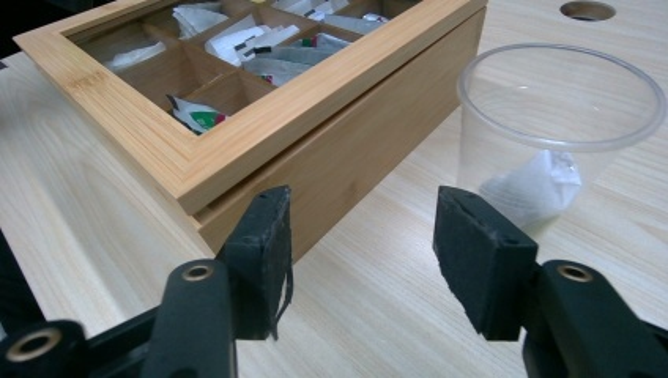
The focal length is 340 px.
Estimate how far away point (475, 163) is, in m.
0.149
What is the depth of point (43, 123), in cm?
33.1
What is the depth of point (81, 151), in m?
0.295
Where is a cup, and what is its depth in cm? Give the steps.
Position in the image: (563, 106)
Edge pixels: (483, 54), (594, 177)
Apparent span = √((594 − 483)² + (177 − 54)²) = 166 px
True span ≈ 6.9 cm
Depth = focal length × true span / apparent span = 340 × 6.9 / 166 = 14.1 cm
